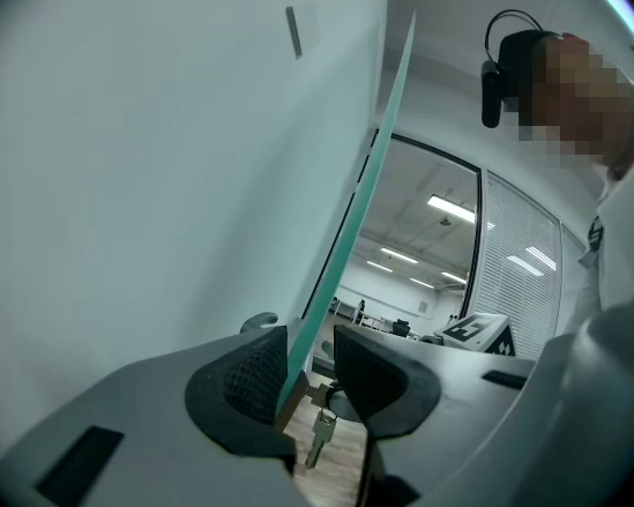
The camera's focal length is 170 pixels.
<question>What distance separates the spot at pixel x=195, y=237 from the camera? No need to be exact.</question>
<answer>18 cm</answer>
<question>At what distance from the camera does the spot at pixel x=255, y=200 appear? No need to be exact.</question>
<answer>26 cm</answer>
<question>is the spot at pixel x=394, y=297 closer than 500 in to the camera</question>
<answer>yes</answer>
